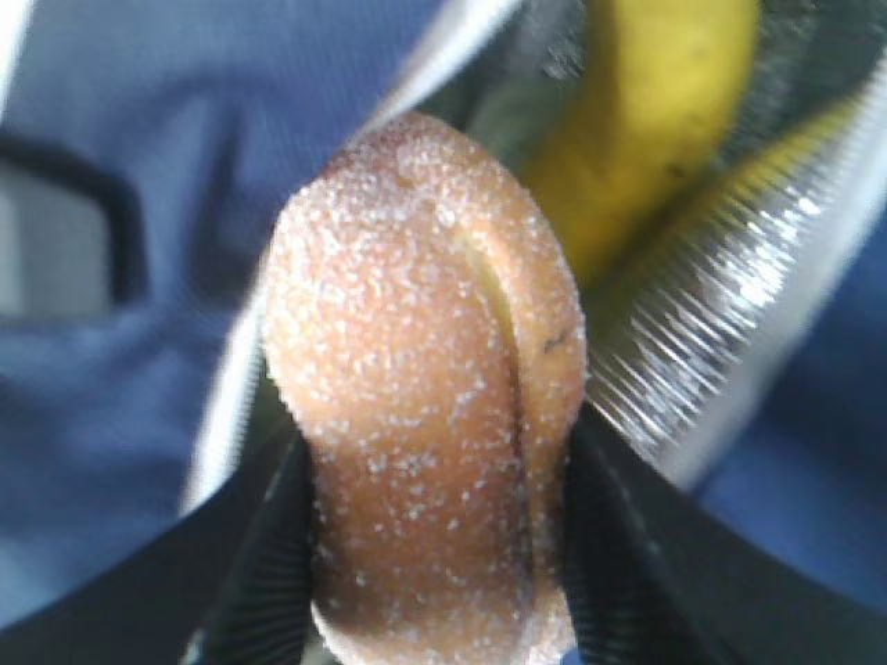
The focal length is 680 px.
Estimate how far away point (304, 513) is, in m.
0.10
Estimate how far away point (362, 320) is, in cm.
9.6
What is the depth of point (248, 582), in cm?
7.2
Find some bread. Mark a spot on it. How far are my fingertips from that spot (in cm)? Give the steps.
Where the fingertips would meet: at (440, 449), depth ≈ 12.1 cm
Bread: at (424, 402), depth ≈ 9.5 cm
Ahead = object depth − fingertip depth = 9.5 − 12.1 = -2.6 cm
Right of the fingertips ≈ -0.2 cm
Down from the fingertips ≈ -1.2 cm
Distance = √(ahead² + right² + down²) = √((-2.6)² + (-0.2)² + (-1.2)²) = 2.9 cm
